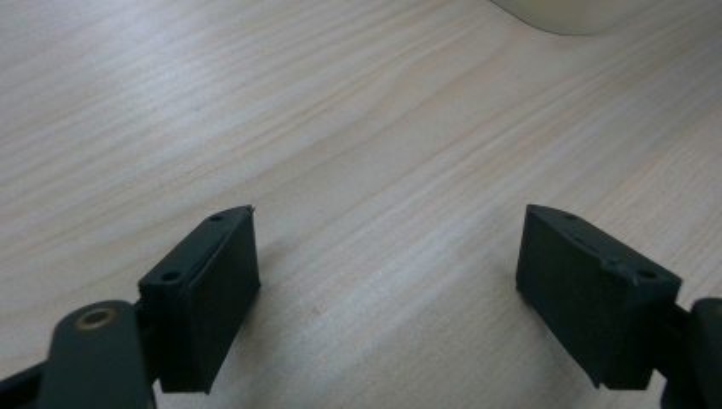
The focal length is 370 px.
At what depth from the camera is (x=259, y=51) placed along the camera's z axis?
154mm

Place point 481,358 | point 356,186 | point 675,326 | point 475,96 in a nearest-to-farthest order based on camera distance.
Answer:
point 675,326 → point 481,358 → point 356,186 → point 475,96

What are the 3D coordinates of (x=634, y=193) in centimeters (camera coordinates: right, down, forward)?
(9.3, -0.3, 12.3)

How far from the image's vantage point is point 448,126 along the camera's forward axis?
0.136m

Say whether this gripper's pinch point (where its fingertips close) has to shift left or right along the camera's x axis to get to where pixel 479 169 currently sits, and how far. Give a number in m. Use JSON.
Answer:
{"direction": "right", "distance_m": 0.031}

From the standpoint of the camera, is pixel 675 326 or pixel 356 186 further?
pixel 356 186

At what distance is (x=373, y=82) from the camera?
147 mm

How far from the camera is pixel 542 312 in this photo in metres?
0.084

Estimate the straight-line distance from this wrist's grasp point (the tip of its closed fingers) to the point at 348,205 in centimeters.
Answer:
1.7

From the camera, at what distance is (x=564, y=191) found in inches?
4.84

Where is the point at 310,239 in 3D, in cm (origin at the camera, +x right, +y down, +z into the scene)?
(-1.5, 1.1, 11.2)

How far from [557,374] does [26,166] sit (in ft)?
0.576

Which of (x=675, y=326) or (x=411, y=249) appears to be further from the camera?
(x=411, y=249)

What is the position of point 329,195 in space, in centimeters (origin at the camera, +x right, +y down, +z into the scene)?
(-1.0, -0.3, 12.0)

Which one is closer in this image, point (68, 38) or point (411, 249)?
point (411, 249)

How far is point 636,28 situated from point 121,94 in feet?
0.726

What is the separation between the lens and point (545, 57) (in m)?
0.156

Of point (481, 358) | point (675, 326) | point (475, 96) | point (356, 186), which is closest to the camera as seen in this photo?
point (675, 326)

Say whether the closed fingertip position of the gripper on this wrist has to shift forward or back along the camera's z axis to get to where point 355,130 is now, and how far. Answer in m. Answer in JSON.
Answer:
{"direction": "forward", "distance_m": 0.022}

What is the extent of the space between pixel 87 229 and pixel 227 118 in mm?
57

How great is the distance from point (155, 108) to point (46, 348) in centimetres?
8.5

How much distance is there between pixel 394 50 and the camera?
156 mm

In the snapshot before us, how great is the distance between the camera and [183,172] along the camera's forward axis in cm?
12.3

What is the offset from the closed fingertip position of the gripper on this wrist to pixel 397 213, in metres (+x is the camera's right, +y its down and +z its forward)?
(0.001, -0.003, 0.005)

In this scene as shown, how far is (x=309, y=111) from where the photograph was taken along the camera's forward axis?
13.8 cm

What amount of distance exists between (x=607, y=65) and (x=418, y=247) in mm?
120
